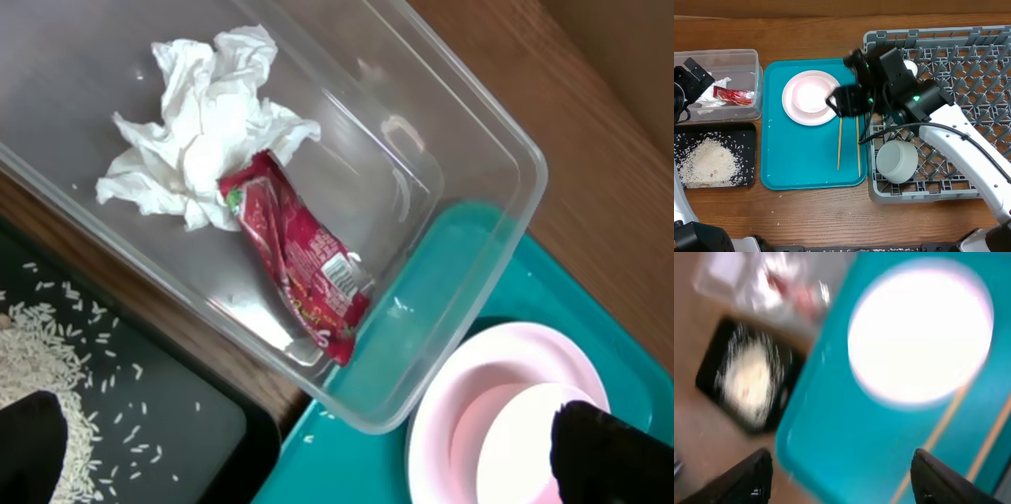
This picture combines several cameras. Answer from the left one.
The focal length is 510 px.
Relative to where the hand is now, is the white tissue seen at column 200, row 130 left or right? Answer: left
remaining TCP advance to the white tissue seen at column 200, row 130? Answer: 20.0cm
